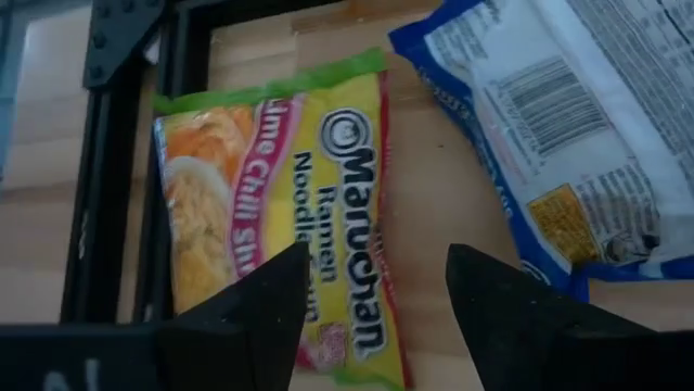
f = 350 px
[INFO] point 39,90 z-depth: 24.4cm
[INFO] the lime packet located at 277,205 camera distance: 13.7cm
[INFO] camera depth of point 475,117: 12.3cm
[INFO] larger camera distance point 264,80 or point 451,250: point 264,80
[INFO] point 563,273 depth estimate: 10.7cm
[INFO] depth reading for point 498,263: 8.7cm
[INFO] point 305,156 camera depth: 13.7cm
